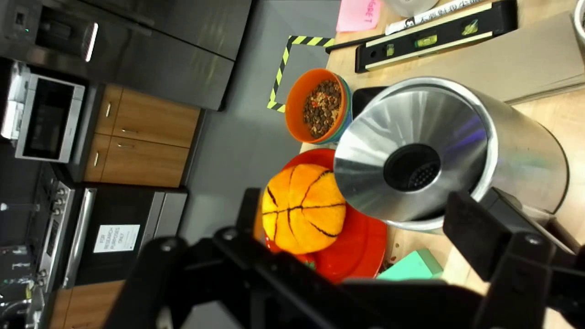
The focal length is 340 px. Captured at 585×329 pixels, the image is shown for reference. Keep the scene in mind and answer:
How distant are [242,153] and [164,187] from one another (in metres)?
0.757

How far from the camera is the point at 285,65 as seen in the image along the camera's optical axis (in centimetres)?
210.9

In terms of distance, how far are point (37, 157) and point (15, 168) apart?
1.015ft

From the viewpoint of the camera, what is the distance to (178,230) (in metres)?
2.798

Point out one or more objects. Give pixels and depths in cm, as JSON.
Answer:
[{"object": "red plate", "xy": [365, 246], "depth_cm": 50.5}, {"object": "raised lid", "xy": [361, 169], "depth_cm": 24.7}, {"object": "kettle", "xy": [525, 156], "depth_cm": 24.9}, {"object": "orange pumpkin", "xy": [301, 207], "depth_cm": 49.1}]

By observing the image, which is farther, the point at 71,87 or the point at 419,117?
the point at 71,87

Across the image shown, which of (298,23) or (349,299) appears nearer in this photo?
(349,299)

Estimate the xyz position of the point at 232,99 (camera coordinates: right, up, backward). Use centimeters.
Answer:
(-44.8, 48.3, -248.4)

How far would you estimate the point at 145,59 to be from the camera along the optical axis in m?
2.099

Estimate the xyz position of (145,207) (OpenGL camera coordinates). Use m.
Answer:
(-1.087, -0.319, -2.475)

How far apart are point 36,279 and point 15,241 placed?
330 millimetres

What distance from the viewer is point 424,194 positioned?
23.4 centimetres

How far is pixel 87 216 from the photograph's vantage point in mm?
2211

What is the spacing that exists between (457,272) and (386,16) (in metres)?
0.396

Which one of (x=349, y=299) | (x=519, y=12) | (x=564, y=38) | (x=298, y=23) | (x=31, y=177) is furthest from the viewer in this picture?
(x=31, y=177)

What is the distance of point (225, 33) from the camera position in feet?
7.783

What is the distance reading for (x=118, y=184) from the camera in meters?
2.358

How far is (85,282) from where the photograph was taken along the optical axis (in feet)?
7.738
